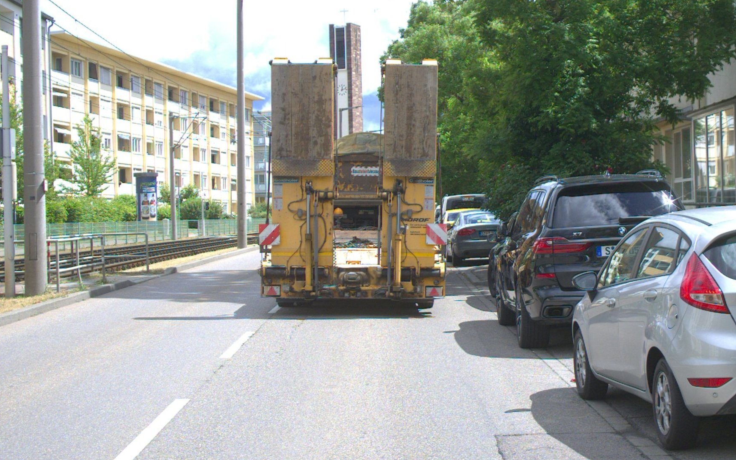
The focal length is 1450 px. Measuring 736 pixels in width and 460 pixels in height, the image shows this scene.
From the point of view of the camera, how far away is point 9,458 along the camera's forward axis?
8.96m

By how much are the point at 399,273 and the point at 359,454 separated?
10428mm

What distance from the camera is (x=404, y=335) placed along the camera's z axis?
1722 cm

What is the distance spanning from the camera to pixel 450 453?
9.09 meters

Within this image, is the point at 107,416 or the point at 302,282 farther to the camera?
the point at 302,282

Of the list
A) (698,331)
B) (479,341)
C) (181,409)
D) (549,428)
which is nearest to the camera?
(698,331)

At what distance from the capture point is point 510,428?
10.1m

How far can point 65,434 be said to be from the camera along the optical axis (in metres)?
9.87

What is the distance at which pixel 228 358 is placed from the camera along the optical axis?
1462cm

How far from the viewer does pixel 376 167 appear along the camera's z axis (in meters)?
30.4

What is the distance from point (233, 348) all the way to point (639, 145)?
15.0 meters

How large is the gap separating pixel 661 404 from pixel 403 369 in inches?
194

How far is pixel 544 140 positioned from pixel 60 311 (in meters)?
12.3

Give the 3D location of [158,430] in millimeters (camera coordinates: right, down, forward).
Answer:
(-1440, 1365, 9980)

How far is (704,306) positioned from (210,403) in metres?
4.46

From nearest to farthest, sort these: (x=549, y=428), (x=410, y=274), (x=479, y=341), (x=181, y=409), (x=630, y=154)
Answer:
(x=549, y=428), (x=181, y=409), (x=479, y=341), (x=410, y=274), (x=630, y=154)

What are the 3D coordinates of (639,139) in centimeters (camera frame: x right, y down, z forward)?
(532, -175, 2839)

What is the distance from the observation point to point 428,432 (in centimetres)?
993

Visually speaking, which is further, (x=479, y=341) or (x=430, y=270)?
(x=430, y=270)

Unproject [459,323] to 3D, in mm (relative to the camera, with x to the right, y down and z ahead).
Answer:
(1196, 1211, 18885)

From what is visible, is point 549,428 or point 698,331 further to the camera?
point 549,428

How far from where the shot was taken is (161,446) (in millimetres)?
9316

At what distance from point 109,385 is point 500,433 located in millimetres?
4006
